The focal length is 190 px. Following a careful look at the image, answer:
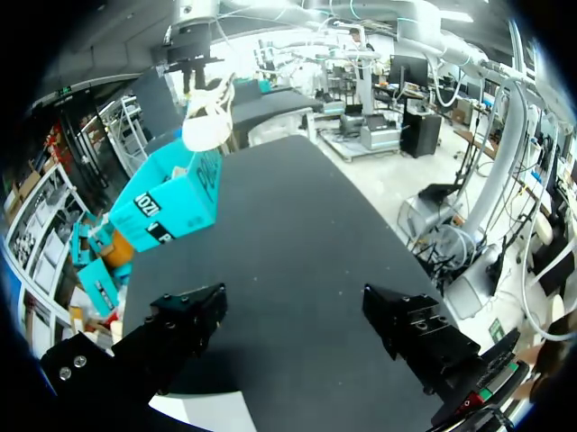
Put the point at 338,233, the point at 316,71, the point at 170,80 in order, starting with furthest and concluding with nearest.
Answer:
the point at 316,71
the point at 170,80
the point at 338,233

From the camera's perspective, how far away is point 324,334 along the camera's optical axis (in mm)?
250

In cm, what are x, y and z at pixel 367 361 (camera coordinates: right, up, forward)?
(10.7, -20.4, 20.6)

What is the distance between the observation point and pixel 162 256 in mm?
407

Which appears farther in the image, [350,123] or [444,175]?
[350,123]

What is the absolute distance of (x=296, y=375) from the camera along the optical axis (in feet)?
0.688

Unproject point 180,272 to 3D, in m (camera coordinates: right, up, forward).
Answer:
(-0.256, -0.116, 0.367)

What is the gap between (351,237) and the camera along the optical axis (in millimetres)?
366

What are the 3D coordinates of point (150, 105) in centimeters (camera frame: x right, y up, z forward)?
(-120.2, 96.7, 102.4)

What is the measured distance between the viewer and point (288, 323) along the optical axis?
0.271 meters

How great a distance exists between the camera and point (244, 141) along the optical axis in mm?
1310

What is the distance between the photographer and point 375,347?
218 millimetres

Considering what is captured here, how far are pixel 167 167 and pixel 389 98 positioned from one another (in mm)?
3286

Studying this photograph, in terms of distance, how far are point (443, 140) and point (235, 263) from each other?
10.716 feet

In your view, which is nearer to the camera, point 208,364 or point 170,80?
point 208,364

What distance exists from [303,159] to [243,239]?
1.121 ft

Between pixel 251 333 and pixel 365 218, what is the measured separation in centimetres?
31.9

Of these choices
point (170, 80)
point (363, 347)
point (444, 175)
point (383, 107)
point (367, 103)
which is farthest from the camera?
point (383, 107)

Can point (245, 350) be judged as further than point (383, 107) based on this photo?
No

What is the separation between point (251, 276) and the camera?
341mm

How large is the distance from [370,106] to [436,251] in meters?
1.754

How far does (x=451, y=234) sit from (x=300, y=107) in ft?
4.174

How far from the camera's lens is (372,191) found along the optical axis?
153.3 centimetres
